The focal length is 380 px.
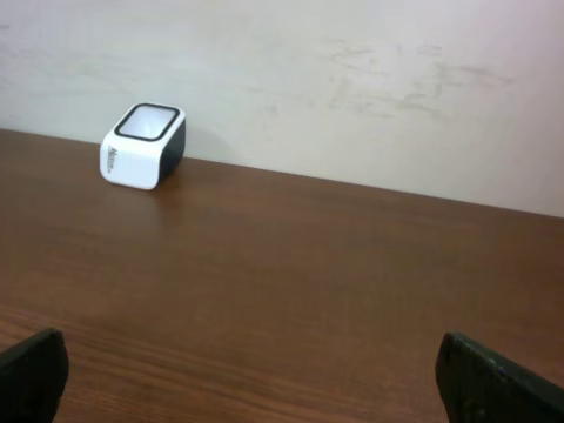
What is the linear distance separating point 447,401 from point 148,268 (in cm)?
33.2

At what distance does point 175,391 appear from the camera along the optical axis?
10.41 inches

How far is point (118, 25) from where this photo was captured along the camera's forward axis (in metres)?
0.549

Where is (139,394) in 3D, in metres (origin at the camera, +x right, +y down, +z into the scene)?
(-0.100, 0.128, 0.258)

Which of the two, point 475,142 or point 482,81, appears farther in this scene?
point 475,142

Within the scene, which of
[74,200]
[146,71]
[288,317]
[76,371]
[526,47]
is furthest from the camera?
[146,71]

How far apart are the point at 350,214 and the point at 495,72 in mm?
269

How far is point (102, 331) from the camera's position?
299 mm

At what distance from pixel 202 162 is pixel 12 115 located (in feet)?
1.182

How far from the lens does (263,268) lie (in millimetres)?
404

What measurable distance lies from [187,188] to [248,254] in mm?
173

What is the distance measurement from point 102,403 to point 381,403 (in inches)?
7.75

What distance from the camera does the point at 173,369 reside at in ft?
0.917

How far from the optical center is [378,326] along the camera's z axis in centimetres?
35.4

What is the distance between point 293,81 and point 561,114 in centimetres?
36.9

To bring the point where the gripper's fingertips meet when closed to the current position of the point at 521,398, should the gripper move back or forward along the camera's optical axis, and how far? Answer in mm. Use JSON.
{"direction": "back", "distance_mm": 24}

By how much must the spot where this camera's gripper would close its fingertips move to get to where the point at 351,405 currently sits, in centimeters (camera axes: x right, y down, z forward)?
(5.8, 10.5, 18.3)

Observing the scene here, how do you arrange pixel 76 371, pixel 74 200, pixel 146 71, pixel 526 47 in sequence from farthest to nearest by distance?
pixel 146 71
pixel 526 47
pixel 74 200
pixel 76 371

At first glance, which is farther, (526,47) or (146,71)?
(146,71)

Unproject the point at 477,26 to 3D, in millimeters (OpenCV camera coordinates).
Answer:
(250, -238, 507)

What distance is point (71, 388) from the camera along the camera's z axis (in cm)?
25.3

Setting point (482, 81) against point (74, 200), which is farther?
point (482, 81)

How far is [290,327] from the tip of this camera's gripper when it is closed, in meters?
0.252

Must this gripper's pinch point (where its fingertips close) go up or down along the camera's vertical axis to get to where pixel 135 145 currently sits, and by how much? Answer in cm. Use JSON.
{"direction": "up", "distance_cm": 12.4}

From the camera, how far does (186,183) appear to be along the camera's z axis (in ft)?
1.818

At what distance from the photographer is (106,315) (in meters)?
0.315

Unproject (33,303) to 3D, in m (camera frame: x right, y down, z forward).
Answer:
(-0.216, 0.080, 0.312)
